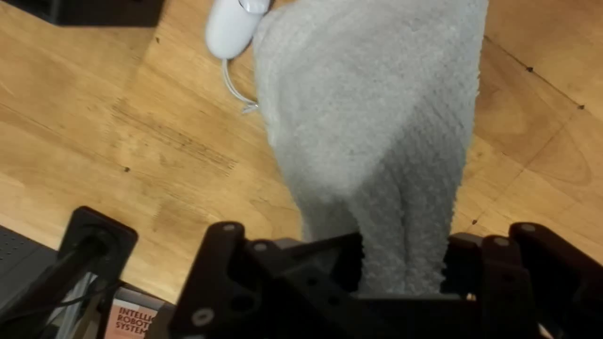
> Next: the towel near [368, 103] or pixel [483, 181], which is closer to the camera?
towel near [368, 103]
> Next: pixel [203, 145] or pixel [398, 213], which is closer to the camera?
pixel [398, 213]
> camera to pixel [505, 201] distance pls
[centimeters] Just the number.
38.4
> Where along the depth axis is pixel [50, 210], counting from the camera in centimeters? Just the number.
40.6
